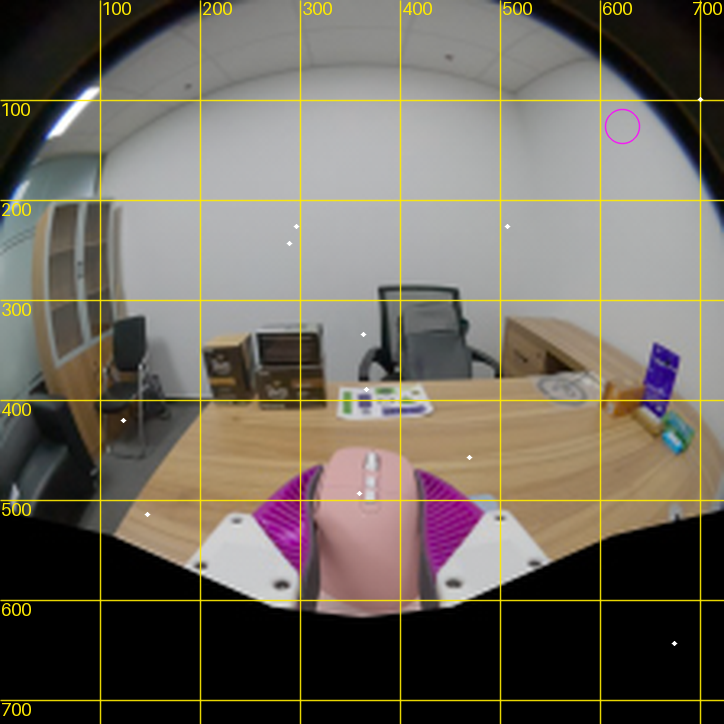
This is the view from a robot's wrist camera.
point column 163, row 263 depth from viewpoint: 159cm
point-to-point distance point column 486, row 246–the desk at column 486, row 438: 159cm
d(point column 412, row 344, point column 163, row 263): 183cm
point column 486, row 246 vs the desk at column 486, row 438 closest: the desk at column 486, row 438
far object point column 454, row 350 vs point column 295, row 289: point column 295, row 289
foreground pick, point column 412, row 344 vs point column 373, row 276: point column 412, row 344
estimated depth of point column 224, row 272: 166cm
